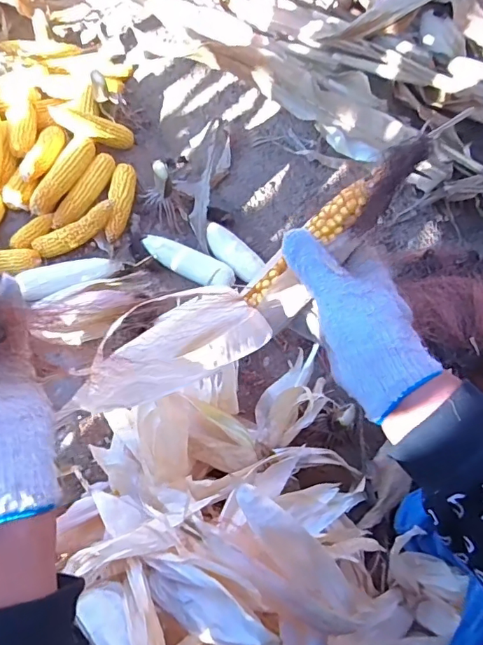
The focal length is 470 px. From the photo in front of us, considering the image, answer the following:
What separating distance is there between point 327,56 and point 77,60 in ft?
2.00

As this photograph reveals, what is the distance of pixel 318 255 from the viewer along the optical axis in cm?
35.4

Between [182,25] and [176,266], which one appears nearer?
[176,266]

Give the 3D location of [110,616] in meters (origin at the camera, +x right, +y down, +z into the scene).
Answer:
(-0.139, 0.312, 0.502)

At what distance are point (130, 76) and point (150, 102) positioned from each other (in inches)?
3.69

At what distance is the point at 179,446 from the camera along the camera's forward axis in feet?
2.07

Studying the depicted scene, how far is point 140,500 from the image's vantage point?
70.9 centimetres

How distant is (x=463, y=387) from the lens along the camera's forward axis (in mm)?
320

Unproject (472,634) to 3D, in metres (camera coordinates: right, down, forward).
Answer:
(0.193, 0.260, 0.394)

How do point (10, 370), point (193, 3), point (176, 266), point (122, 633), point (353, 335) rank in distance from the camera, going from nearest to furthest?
point (10, 370)
point (353, 335)
point (122, 633)
point (176, 266)
point (193, 3)

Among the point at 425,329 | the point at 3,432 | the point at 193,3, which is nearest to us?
the point at 3,432

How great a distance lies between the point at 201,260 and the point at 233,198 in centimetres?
19.3

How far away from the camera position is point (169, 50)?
1.19 meters

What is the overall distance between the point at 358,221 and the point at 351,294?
62 millimetres

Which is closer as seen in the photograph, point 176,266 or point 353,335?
point 353,335

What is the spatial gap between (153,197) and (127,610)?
74.1 centimetres

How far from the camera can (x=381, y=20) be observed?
891 millimetres

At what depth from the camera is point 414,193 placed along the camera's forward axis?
0.96 metres

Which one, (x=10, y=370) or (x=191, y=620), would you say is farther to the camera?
(x=191, y=620)

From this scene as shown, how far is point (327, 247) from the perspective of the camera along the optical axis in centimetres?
36.9

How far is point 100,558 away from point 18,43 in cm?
119.7

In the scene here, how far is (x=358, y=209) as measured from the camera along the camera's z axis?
0.36 meters

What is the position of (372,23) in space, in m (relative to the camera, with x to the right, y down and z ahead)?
(0.250, -0.572, 0.906)
